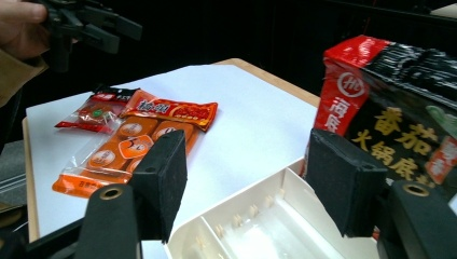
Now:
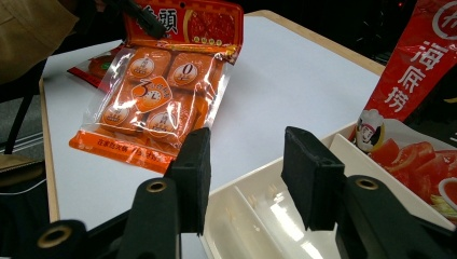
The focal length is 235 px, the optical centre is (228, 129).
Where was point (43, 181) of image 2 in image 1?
[24, 225]
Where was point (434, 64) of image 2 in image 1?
[344, 113]
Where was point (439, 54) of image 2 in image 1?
[345, 107]
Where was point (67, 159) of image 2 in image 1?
[50, 201]
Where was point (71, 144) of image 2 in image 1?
[54, 187]
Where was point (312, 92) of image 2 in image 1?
[273, 131]
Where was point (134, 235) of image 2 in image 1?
on the gripper
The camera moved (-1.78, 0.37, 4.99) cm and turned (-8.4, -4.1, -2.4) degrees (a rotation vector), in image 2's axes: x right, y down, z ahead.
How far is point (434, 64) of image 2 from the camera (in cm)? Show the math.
In image 1: (344, 113)
Lens distortion: small
With the camera's turn undone = (344, 113) rotated by (8.4, 4.1, 2.4) degrees = (370, 82)
Disparity in x = 370 - 434 = -64 px
Pixels from centre = 370 - 228 = 142 px
Depth = (focal length × move right - pixels from centre × move ahead) / disparity = (235 × (-1.78) - 142 × 4.99) / (-64) = (-418.3 - 708.58) / (-64) = -1126.88 / (-64) = 17.6 cm
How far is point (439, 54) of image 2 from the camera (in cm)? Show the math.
In image 1: (345, 107)
Lens distortion: small
With the camera's turn undone = (345, 107) rotated by (8.4, 4.1, 2.4) degrees = (372, 76)
Disparity in x = 372 - 439 = -67 px
Pixels from centre = 372 - 228 = 144 px
Depth = (focal length × move right - pixels from centre × move ahead) / disparity = (235 × (-1.78) - 144 × 4.99) / (-67) = (-418.3 - 718.56) / (-67) = -1136.86 / (-67) = 17.0 cm
